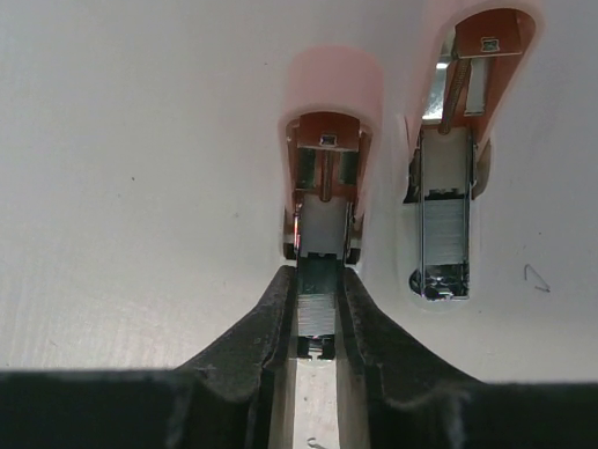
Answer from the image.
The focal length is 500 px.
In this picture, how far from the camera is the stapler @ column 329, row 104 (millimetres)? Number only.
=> 98
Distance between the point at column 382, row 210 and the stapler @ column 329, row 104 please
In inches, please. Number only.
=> 3.0
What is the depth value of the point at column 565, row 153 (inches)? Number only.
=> 6.3
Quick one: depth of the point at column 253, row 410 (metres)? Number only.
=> 0.045
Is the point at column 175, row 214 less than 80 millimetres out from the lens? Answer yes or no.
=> no
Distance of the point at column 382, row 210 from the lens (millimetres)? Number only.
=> 168
